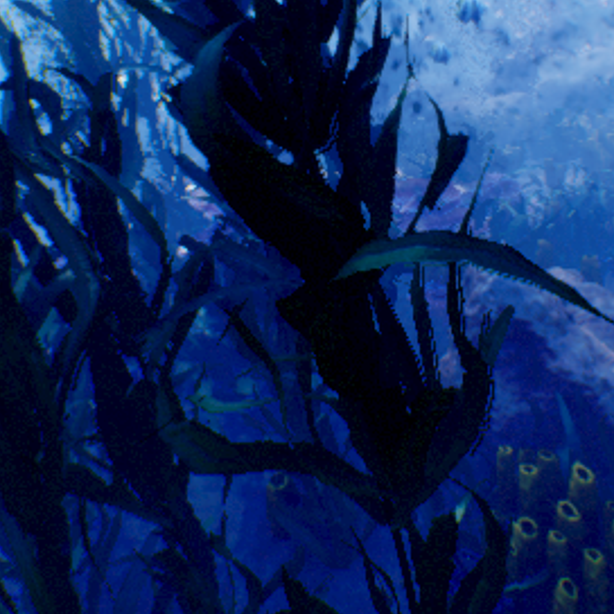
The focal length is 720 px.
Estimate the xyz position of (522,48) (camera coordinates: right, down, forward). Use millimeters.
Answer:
(8890, -10644, 27441)

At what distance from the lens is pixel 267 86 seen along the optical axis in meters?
2.13

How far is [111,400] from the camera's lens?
303 cm

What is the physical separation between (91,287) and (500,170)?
1062 centimetres

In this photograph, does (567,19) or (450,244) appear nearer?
(450,244)

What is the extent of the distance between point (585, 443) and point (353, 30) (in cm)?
429

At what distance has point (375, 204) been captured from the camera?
81.2 inches

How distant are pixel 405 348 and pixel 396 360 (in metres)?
0.08

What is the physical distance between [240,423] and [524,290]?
92.0 inches

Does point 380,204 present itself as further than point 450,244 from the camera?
Yes

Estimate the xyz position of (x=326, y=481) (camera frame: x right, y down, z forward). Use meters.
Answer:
(0.07, 0.49, 2.32)

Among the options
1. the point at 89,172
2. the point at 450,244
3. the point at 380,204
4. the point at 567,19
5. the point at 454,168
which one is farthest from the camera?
the point at 567,19

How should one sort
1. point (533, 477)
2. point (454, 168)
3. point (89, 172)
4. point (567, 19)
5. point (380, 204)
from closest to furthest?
point (380, 204)
point (454, 168)
point (89, 172)
point (533, 477)
point (567, 19)

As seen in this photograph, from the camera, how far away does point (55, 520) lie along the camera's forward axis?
2733 millimetres

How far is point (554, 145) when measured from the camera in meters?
13.0

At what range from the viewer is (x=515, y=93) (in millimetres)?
16116

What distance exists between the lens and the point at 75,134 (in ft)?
13.7

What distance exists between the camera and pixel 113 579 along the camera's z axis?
4894 mm

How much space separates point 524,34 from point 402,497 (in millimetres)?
30240

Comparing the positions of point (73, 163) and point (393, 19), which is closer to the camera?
point (73, 163)

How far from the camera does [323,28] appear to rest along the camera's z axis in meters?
1.91

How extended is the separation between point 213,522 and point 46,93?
3.32 meters

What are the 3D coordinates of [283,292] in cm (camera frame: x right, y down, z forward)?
(-11, -12, 420)
